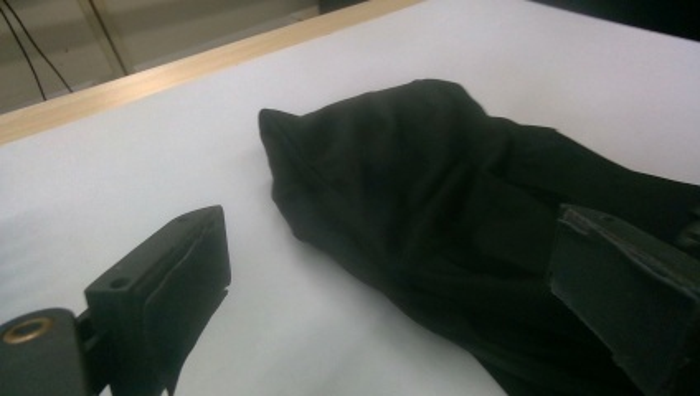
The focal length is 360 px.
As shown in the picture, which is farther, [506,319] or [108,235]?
[108,235]

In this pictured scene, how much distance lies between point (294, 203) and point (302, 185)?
0.01 metres

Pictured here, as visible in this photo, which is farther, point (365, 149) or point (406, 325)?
point (365, 149)

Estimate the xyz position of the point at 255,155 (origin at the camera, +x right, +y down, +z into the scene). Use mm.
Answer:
(-70, -31, 260)

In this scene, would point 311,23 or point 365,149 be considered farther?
point 311,23

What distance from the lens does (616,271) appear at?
7.2cm

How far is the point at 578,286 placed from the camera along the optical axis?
0.08 metres

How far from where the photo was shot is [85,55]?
3.771 ft

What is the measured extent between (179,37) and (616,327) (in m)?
1.58

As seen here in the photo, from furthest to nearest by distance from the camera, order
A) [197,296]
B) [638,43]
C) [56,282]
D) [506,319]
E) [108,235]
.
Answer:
[638,43] > [108,235] > [56,282] > [506,319] > [197,296]

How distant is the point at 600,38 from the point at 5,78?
1.44 metres

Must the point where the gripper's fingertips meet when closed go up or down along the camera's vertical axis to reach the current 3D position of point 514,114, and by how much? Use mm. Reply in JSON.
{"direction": "up", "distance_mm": 77}

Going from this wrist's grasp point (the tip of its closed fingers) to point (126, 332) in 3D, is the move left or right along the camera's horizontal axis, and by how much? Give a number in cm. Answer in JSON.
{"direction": "left", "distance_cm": 4.7}

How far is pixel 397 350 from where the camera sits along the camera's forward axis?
164 millimetres

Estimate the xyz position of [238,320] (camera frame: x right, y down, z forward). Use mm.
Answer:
(-55, 60, 174)

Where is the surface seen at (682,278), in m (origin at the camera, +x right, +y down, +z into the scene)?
(0.057, 0.014, 0.061)

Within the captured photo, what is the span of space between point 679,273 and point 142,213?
24.6 cm

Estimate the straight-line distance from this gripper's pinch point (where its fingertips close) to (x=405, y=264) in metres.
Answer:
0.07

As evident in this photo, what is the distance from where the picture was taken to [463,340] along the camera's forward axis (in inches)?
6.34

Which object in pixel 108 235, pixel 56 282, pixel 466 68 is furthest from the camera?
pixel 466 68

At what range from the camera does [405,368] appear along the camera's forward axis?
0.16 m

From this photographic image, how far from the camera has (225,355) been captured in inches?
6.40

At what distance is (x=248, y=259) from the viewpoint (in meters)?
0.20

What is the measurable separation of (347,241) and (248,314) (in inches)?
2.41

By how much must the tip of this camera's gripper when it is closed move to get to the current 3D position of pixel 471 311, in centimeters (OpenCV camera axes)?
(4.6, 4.4, 5.0)

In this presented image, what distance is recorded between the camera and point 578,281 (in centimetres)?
8.3

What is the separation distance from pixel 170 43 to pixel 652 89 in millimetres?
1461
